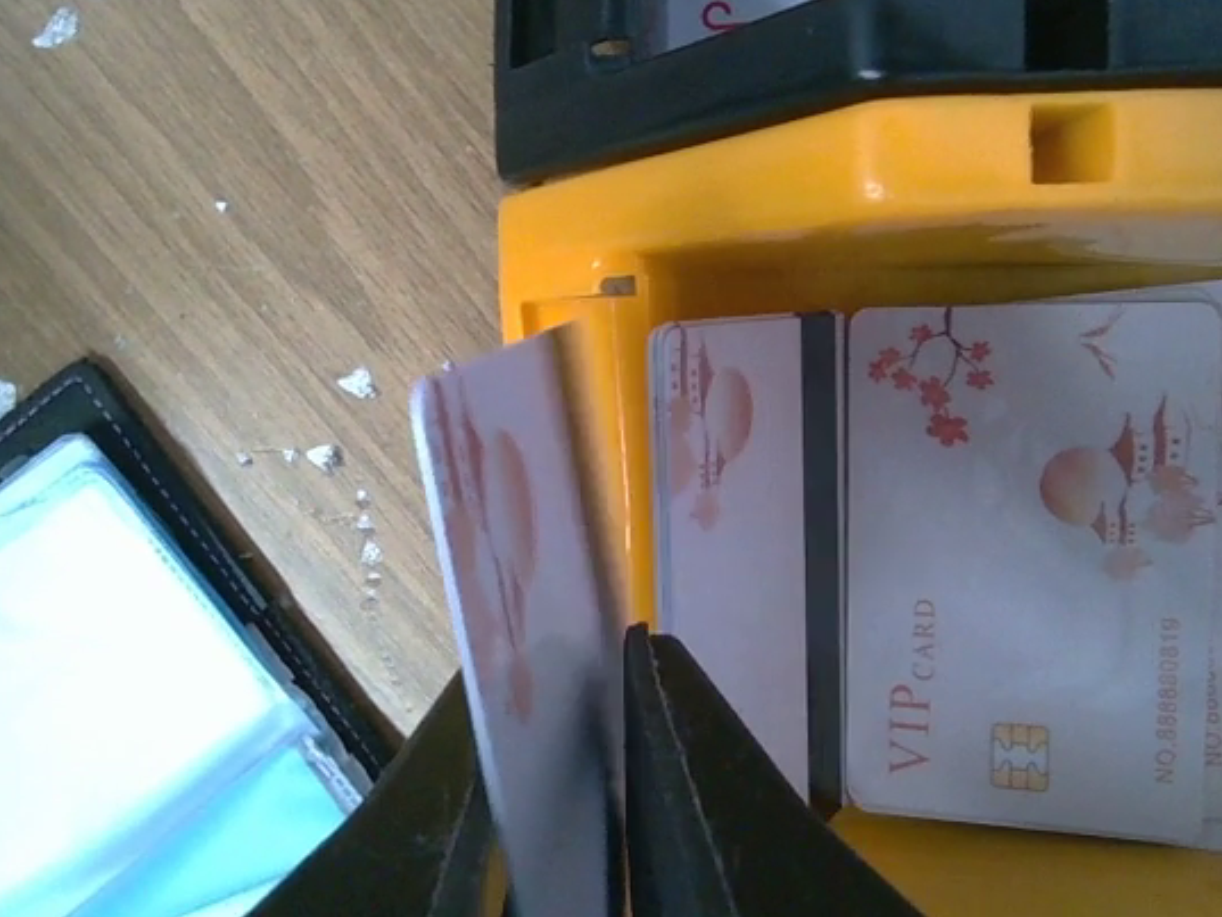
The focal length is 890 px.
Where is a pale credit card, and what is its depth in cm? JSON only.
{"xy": [1034, 444], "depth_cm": 14.1}
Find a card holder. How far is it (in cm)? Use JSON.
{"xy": [78, 403], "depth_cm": 16.2}
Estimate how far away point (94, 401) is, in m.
0.162
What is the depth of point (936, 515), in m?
0.144
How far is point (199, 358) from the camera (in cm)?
16.3
